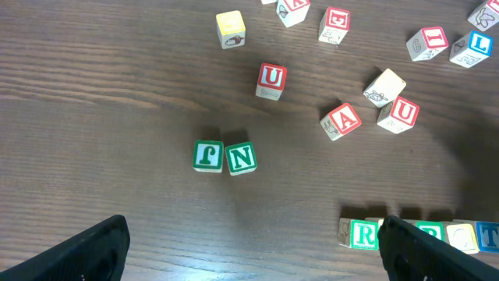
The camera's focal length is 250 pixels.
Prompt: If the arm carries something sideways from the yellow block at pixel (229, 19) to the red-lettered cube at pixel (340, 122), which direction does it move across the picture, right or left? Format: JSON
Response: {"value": "right"}

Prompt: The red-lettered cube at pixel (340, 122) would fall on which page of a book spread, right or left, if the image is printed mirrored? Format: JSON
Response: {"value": "left"}

